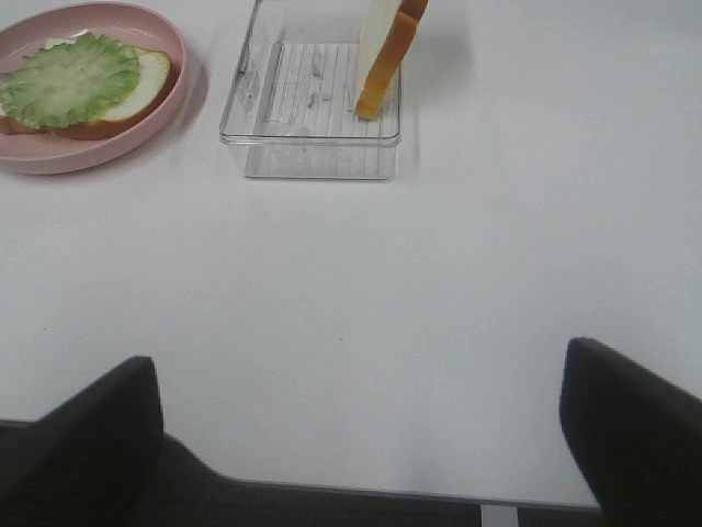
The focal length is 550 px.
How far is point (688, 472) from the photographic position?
80mm

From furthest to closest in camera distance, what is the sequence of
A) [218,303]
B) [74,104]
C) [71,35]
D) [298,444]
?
[71,35], [74,104], [218,303], [298,444]

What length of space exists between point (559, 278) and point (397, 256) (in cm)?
10.7

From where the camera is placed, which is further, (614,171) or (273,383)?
(614,171)

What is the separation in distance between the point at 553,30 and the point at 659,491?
19.65 inches

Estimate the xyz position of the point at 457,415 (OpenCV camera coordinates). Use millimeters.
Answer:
(61, 98, 314)

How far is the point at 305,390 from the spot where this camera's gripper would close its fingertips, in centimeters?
21.6

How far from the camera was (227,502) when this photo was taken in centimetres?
29.6

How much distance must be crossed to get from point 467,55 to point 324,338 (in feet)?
0.977

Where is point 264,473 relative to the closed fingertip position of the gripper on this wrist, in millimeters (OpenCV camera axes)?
(-47, 95, 183)

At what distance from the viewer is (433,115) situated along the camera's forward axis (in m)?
0.453

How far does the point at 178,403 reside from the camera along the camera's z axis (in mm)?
328

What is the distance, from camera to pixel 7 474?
7.5 cm

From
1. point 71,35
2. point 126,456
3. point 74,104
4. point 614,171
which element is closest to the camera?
point 126,456

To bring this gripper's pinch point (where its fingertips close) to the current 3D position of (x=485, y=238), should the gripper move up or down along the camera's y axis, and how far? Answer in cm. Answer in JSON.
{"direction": "up", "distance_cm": 3.5}

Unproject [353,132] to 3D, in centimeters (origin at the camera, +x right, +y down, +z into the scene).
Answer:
(0.2, -9.1, 44.8)

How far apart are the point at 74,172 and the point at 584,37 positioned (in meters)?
0.451

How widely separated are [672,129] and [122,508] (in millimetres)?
458

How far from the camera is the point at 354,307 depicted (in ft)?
1.170

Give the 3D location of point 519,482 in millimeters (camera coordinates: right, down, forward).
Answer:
(89, 126, 293)

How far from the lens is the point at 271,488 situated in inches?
11.79

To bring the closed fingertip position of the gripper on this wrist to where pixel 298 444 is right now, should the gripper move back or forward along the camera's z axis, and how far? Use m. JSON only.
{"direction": "forward", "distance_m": 0.190}

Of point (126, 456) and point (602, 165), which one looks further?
point (602, 165)

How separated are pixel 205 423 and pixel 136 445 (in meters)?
0.227

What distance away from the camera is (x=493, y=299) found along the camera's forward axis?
354 mm

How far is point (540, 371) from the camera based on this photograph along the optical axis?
325 millimetres
